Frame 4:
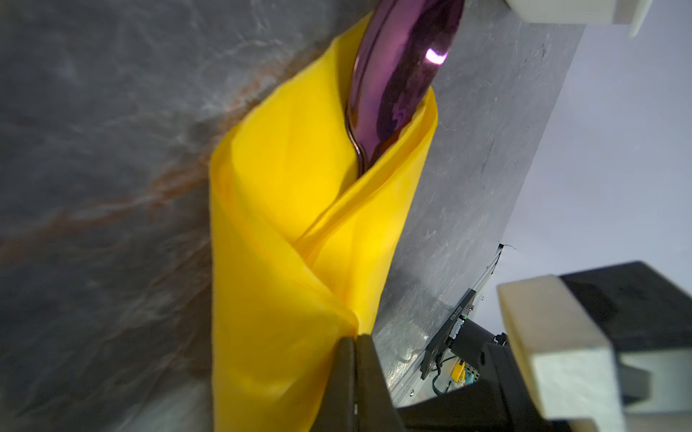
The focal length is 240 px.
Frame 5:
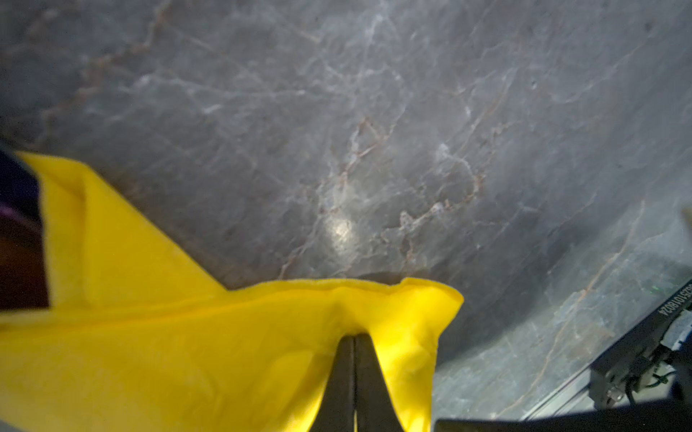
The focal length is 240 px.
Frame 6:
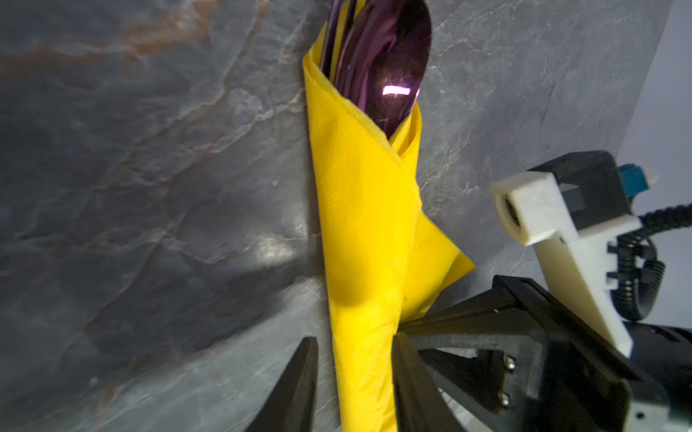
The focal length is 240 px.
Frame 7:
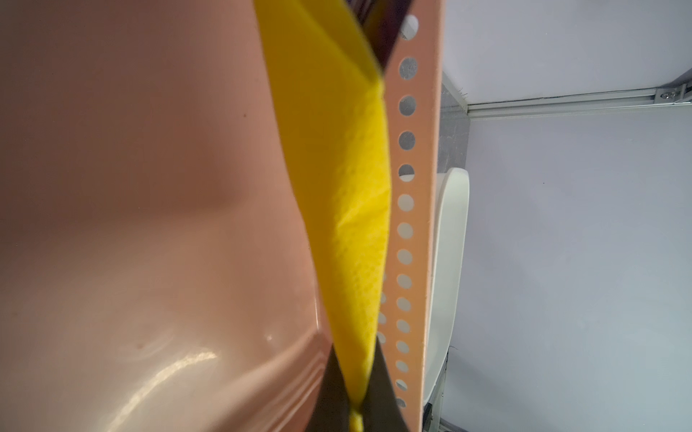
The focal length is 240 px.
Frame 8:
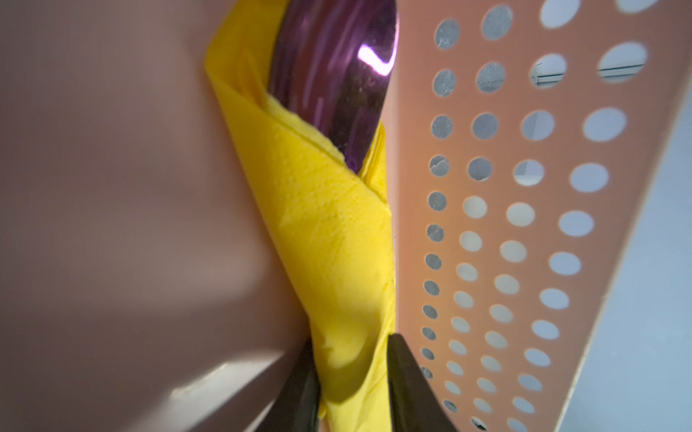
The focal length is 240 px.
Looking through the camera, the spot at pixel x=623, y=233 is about 6.8cm away.
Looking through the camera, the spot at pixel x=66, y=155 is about 3.6cm away.
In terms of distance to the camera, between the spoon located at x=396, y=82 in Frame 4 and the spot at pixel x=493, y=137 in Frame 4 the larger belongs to the spot at pixel x=493, y=137 in Frame 4.
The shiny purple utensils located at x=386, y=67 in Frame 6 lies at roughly 8.8cm from the camera.
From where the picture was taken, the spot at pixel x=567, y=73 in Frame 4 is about 45.2cm away.
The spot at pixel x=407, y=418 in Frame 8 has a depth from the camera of 6.4cm.
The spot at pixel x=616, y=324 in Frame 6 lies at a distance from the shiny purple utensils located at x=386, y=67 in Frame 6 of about 15.3cm.
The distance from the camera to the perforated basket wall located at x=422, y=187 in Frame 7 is 11.6cm.
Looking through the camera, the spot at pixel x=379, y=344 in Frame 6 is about 11.8cm away.
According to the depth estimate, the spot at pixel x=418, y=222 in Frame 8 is 10.5cm from the camera.
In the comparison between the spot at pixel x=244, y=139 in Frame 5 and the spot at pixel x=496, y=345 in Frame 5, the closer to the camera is the spot at pixel x=244, y=139 in Frame 5.
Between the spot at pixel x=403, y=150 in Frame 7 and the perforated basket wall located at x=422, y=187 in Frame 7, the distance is 1.9cm.
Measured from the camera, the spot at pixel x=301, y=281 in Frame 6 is 11.1cm away.
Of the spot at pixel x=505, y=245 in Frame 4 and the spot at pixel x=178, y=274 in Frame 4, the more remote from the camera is the spot at pixel x=505, y=245 in Frame 4.
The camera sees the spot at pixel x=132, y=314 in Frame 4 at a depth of 6.1cm.
